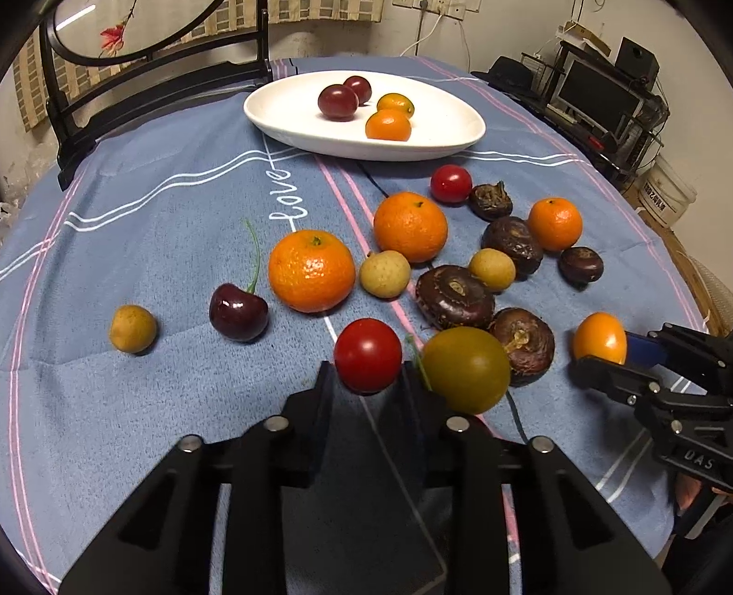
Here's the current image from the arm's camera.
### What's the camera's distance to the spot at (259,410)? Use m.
0.11 meters

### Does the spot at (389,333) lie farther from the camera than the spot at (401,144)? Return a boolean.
false

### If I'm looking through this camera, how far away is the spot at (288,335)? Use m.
0.14 meters

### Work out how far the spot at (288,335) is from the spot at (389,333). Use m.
0.05 meters

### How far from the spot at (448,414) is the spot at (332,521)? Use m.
0.07 meters

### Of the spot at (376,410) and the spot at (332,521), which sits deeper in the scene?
the spot at (376,410)

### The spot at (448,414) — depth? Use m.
0.08 meters

